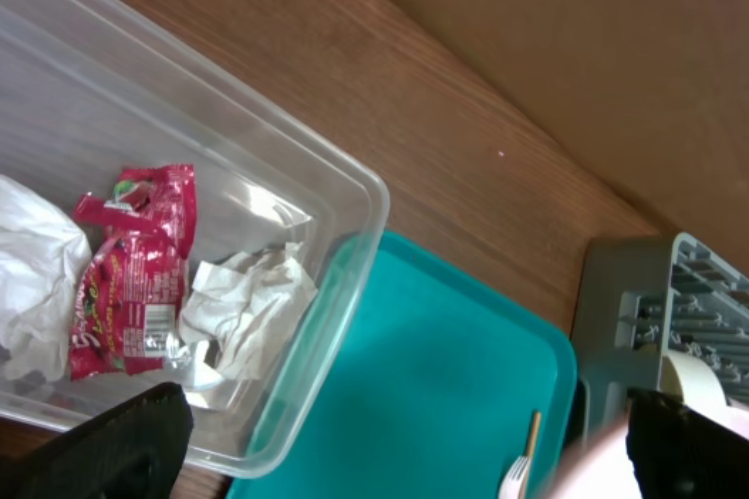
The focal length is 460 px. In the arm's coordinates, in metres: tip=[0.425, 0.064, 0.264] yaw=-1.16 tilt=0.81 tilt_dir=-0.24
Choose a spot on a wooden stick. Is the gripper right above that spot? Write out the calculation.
Wooden stick: at (537, 414)
Spot straight below the gripper: (207, 343)
Error right in the picture ≈ 0.321 m
Error up in the picture ≈ -0.080 m
Picture right, in the arm's axes = (cos(yaw), sin(yaw)) = (cos(-1.16), sin(-1.16)) = (0.399, -0.917)
Picture up, in the arm's axes = (-sin(yaw), cos(yaw)) = (0.917, 0.399)
Move = error right × picture right + error up × picture up = 0.321 × (0.399, -0.917) + (-0.080) × (0.917, 0.399) = (0.055, -0.326) m
New position = tip + move = (0.425, 0.064) + (0.055, -0.326) = (0.480, -0.262) m
Length of the move = √(0.055² + (-0.326)²) = 0.331 m
Lined up (within 0.02 m)? 0.331 ≥ 0.02, so no
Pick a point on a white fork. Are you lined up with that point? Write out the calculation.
White fork: at (515, 476)
Spot straight below the gripper: (207, 343)
Error right in the picture ≈ 0.285 m
Error up in the picture ≈ -0.134 m
Picture right, in the arm's axes = (cos(yaw), sin(yaw)) = (cos(-1.16), sin(-1.16)) = (0.399, -0.917)
Picture up, in the arm's axes = (-sin(yaw), cos(yaw)) = (0.917, 0.399)
Move = error right × picture right + error up × picture up = 0.285 × (0.399, -0.917) + (-0.134) × (0.917, 0.399) = (-0.009, -0.315) m
New position = tip + move = (0.425, 0.064) + (-0.009, -0.315) = (0.416, -0.251) m
Length of the move = √((-0.009)² + (-0.315)²) = 0.315 m
Lined up (within 0.02 m)? 0.315 ≥ 0.02, so no
